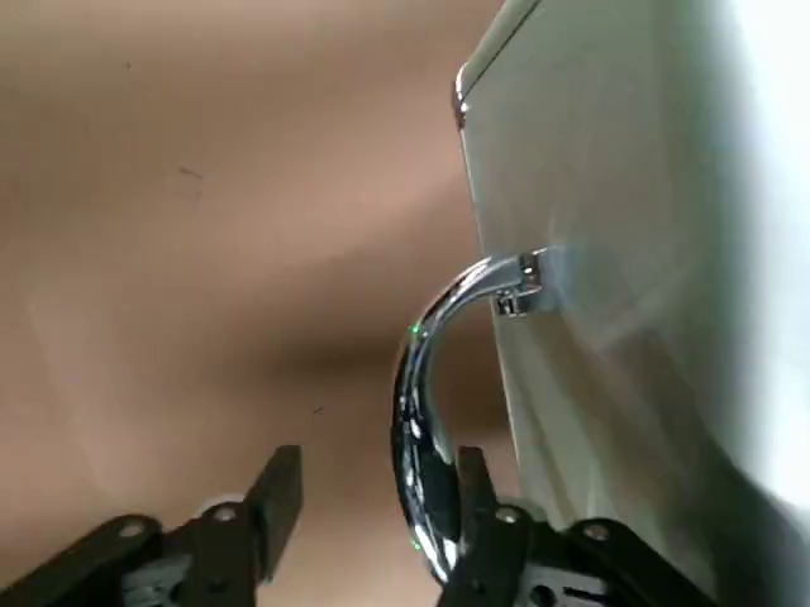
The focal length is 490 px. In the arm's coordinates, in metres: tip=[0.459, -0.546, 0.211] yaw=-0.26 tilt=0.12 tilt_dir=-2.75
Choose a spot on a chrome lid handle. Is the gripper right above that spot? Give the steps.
Chrome lid handle: at (424, 404)
Where the gripper would land: (384, 459)
Gap right in the picture ~ 0.014 m
Gap up in the picture ~ 0.019 m
Picture right, in the arm's axes = (cos(yaw), sin(yaw)) = (cos(-0.26), sin(-0.26)) = (0.966, -0.257)
Picture up, in the arm's axes = (-sin(yaw), cos(yaw)) = (0.257, 0.966)
Move = gap right * picture right + gap up * picture up = 0.014 * (0.966, -0.257) + 0.019 * (0.257, 0.966) = (0.018, 0.015) m
Goal = tip + move = (0.459, -0.546) + (0.018, 0.015) = (0.477, -0.531) m
Distance to move = sqrt(0.018**2 + 0.015**2) = 0.023 m
Lined up (within 0.02 m)? 0.023 >= 0.02, so no
